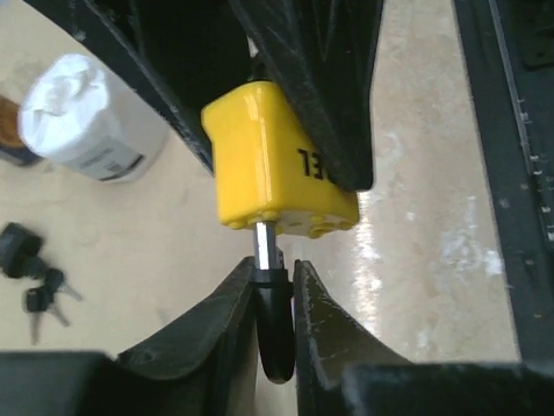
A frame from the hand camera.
the surface at <234, 98> depth (from camera): 12.0 centimetres
the surface at <49, 323> depth (from camera): 52.7 centimetres
further back: the surface at <143, 367> or the surface at <107, 321>: The surface at <107, 321>
depth reading for the surface at <365, 248>: 42.0 centimetres
the surface at <313, 205> z distance from camera: 11.9 centimetres
d(the surface at <143, 367>, the surface at <107, 321>): 47.2 centimetres
line length the surface at <49, 323> to the surface at <150, 239>: 15.2 centimetres
the surface at <150, 239> depth: 51.1 centimetres
